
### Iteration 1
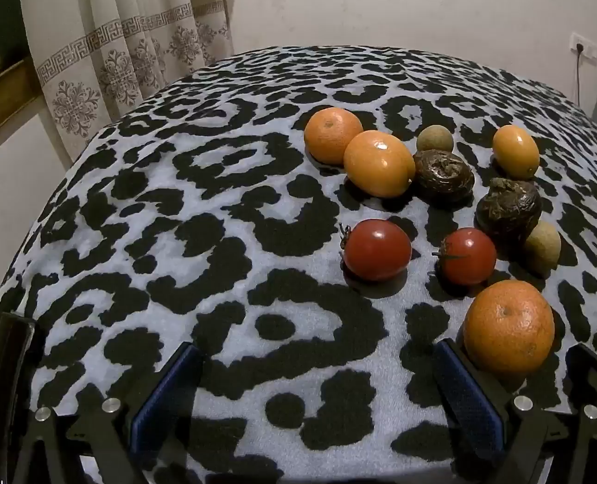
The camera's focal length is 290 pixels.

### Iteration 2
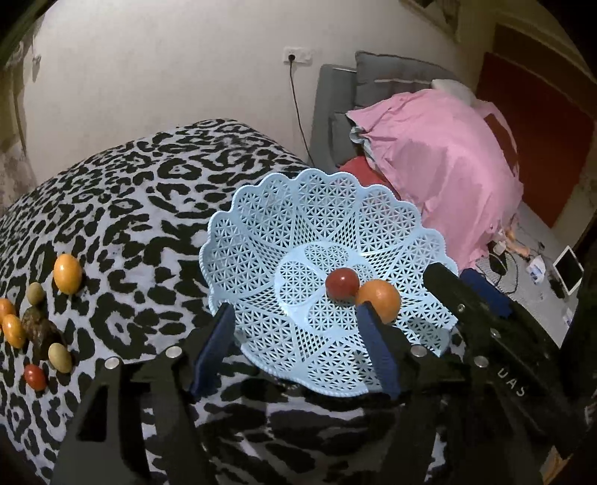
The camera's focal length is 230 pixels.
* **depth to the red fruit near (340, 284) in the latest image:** 18.5cm.
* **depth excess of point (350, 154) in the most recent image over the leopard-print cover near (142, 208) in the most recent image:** 97.5cm.
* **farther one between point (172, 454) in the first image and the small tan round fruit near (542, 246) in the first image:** The small tan round fruit near (542, 246) in the first image.
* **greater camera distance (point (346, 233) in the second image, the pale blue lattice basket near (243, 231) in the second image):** Point (346, 233) in the second image.
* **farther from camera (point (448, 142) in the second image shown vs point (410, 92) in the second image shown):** Point (410, 92) in the second image shown.
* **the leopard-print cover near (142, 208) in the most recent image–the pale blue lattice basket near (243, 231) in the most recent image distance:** 15.8cm.
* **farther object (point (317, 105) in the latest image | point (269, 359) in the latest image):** Point (317, 105) in the latest image.
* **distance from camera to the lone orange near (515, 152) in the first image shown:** 15.2cm.
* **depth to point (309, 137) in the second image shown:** 136.8cm.
